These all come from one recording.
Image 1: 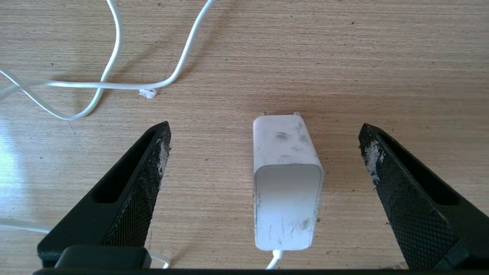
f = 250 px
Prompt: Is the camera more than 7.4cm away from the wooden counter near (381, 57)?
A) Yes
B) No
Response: A) Yes

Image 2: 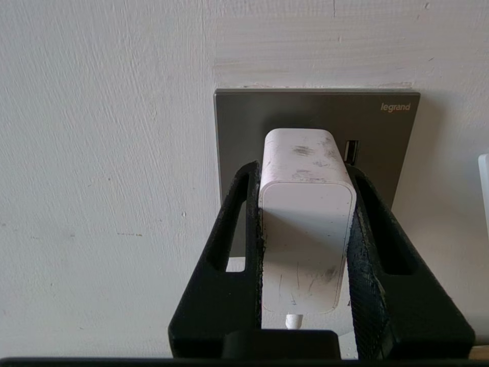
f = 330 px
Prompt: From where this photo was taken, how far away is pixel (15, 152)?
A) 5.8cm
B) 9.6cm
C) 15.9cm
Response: C) 15.9cm

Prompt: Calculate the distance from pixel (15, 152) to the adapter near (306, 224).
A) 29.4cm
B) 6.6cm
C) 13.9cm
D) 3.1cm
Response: C) 13.9cm

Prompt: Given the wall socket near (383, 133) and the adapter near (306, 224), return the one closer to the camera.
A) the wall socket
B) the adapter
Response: B) the adapter

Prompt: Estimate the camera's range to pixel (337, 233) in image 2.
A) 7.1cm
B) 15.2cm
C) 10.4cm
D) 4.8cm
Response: C) 10.4cm

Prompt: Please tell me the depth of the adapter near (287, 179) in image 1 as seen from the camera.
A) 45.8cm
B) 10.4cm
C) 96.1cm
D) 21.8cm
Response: B) 10.4cm

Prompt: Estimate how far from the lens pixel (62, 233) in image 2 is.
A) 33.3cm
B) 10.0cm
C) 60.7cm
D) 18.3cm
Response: D) 18.3cm

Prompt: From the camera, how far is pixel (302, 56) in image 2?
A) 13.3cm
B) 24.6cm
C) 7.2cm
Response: A) 13.3cm

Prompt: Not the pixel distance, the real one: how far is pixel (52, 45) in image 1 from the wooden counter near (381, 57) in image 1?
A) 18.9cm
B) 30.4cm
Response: A) 18.9cm

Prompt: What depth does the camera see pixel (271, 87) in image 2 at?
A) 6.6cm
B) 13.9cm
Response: B) 13.9cm

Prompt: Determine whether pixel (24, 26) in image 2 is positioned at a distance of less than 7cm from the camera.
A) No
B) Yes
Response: A) No

